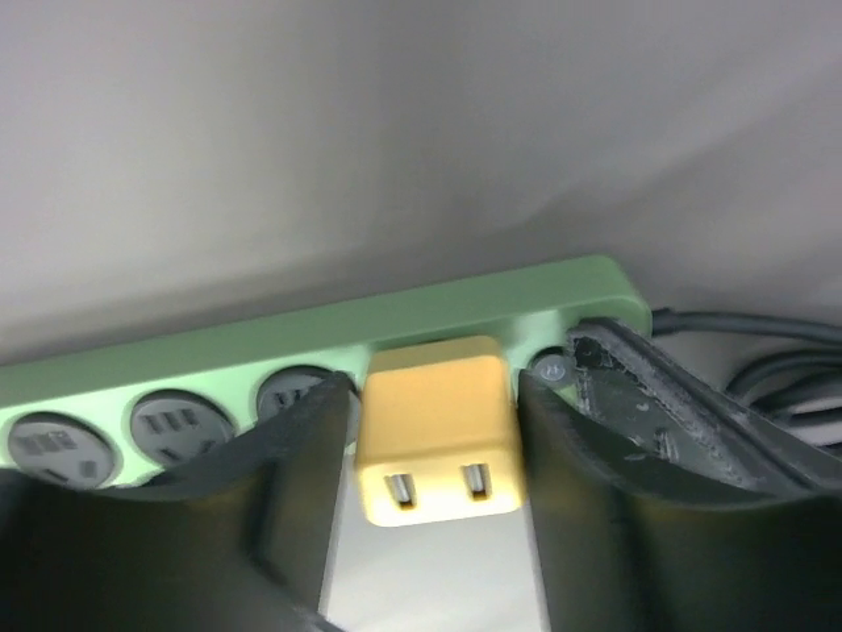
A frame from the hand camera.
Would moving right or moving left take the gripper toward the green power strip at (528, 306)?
Right.
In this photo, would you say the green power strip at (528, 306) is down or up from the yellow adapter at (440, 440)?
Up.
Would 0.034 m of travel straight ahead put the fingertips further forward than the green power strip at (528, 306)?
Yes.
